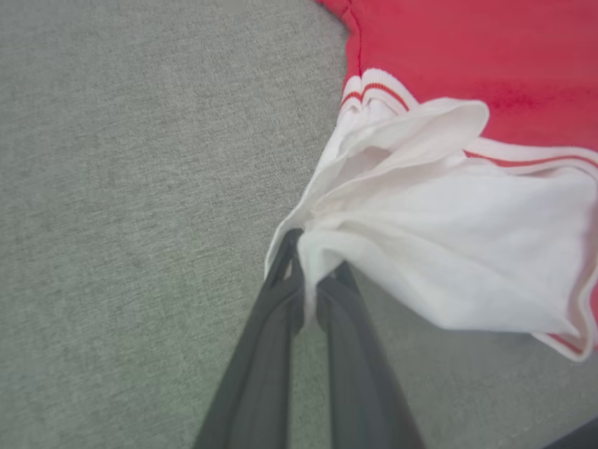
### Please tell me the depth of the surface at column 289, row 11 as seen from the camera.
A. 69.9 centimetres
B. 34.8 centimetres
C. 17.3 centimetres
C

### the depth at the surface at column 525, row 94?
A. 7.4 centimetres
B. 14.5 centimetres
B

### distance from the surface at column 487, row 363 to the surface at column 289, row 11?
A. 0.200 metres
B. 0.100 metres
A

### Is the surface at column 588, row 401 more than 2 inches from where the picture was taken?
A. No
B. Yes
B

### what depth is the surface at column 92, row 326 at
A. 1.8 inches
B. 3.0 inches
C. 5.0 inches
C

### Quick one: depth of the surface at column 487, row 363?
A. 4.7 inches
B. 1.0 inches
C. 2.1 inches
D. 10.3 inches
A

